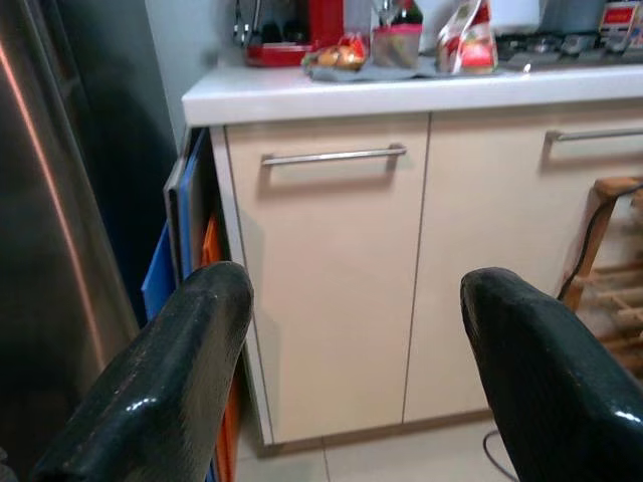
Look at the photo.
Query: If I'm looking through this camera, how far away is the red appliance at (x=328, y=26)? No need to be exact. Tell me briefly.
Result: In this image, the depth of the red appliance at (x=328, y=26) is roughly 83 centimeters.
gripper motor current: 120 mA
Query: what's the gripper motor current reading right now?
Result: it's 120 mA
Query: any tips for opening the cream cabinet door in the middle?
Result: grip the bar firmly near its middle and pull slowly and steadily.
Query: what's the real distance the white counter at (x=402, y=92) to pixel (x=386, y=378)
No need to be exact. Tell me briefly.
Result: Measured point to point, the white counter at (x=402, y=92) and pixel (x=386, y=378) are 56 centimeters apart.
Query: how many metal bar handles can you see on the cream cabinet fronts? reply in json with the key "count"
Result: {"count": 2}
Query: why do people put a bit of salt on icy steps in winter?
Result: salt lowers the freezing point of water, so the ice melts and the steps get less slippery.
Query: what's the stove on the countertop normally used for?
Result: it's normally used for cooking and heating food.
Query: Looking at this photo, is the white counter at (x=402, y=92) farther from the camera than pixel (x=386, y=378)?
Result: Nope.
